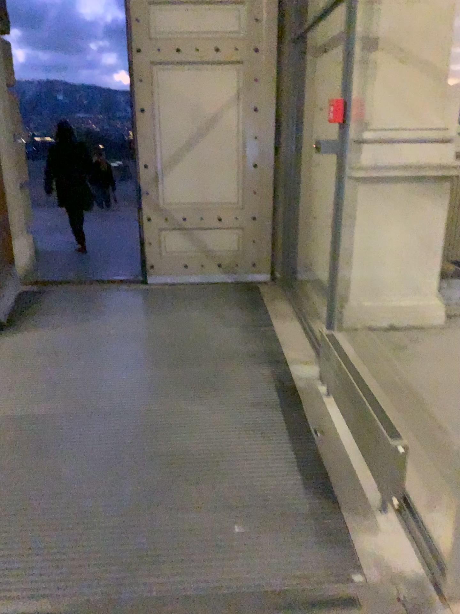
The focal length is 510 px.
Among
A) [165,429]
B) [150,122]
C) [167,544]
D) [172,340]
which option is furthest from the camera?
[150,122]

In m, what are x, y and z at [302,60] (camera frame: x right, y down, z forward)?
(0.65, -2.13, 4.52)

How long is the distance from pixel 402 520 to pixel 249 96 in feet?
13.5

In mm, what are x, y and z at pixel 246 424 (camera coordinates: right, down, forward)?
(97, 678, 2781)

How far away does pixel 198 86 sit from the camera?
4926 millimetres

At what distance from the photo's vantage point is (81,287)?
4961 mm

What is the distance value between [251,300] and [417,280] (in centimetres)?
142

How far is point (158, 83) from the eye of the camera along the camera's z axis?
489 centimetres

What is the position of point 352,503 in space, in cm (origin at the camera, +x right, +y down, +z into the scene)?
(53, 88, 220)

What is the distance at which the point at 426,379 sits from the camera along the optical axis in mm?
3299

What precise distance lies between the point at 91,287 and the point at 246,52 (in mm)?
2701

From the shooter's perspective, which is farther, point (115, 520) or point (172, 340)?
point (172, 340)

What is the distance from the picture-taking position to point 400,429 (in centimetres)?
268

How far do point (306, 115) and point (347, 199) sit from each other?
3.59 ft

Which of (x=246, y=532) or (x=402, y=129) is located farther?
(x=402, y=129)

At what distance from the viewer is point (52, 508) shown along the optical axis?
2.17 m

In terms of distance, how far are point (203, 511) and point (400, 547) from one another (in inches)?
31.4

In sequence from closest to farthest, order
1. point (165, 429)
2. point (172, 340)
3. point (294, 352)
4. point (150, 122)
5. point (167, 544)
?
point (167, 544) → point (165, 429) → point (294, 352) → point (172, 340) → point (150, 122)

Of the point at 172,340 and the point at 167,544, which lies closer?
the point at 167,544

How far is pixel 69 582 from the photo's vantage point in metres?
1.82

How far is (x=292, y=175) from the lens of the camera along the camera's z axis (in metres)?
4.93

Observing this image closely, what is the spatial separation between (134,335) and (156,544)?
208cm

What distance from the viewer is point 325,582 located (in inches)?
71.2
